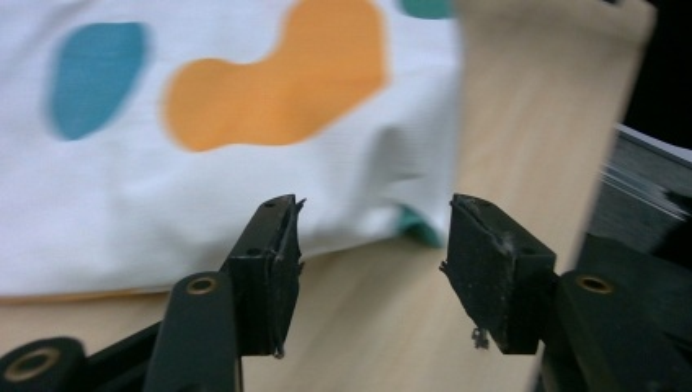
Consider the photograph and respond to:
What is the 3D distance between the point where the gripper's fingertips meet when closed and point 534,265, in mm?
52

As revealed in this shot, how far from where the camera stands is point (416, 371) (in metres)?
0.149

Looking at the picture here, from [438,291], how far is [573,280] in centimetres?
10.6

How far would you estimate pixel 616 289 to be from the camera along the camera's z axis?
6.6cm

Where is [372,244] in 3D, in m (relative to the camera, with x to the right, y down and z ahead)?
(0.014, 0.025, 0.184)

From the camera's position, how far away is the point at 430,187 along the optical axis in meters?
0.198

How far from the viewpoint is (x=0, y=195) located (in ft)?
0.589

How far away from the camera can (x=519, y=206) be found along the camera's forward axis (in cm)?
20.8

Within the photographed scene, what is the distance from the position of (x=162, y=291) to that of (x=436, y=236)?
0.140m

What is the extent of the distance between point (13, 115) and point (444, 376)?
0.271 meters

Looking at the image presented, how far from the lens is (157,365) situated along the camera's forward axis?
0.052m

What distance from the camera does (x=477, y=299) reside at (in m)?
0.086

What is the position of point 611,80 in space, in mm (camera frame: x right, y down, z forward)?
(221, -96, 293)

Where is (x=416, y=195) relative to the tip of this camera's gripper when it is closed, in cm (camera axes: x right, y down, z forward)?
(2.9, -0.8, 8.0)

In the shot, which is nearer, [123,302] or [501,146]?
[123,302]

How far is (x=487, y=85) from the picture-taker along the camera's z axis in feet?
0.898

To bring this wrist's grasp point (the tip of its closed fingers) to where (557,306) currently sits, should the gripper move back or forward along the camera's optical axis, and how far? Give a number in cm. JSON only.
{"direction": "back", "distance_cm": 4.5}

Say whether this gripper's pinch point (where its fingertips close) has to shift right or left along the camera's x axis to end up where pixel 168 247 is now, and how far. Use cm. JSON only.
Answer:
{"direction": "left", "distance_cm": 9.6}

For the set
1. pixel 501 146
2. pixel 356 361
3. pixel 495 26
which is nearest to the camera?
pixel 356 361

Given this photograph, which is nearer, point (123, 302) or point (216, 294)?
point (216, 294)

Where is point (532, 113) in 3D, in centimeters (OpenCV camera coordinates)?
(13.7, -6.1, 26.0)

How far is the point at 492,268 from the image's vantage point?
0.079m

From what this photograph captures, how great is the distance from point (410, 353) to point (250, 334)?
0.099 m

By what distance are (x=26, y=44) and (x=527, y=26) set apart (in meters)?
0.396

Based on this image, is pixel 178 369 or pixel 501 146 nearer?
pixel 178 369

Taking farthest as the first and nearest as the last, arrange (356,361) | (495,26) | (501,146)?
(495,26) → (501,146) → (356,361)

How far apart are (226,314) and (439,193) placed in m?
0.157
